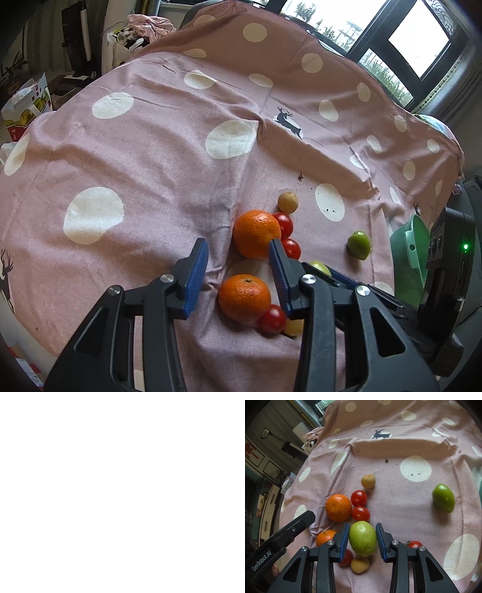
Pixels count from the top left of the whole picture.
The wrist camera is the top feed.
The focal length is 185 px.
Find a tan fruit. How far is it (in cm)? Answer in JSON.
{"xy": [288, 202], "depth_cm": 21.6}
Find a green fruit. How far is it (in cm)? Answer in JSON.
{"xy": [359, 244], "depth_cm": 22.0}
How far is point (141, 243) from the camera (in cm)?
13.0
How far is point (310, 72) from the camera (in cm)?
42.7
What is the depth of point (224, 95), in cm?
29.7
